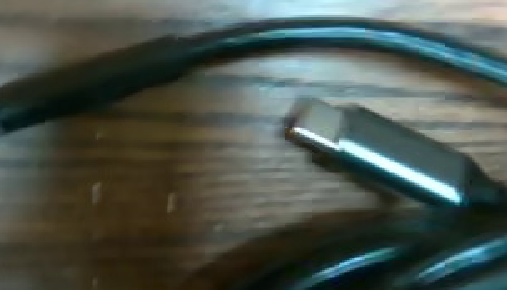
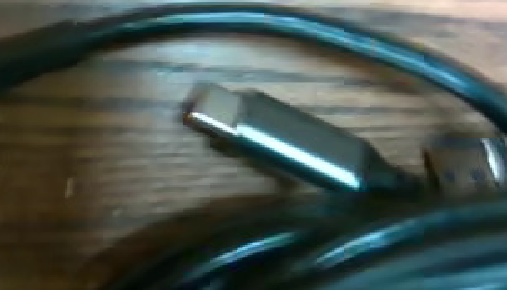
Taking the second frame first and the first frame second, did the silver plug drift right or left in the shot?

Right

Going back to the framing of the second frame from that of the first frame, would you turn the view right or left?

Right

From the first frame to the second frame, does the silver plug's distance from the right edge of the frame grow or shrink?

Grow

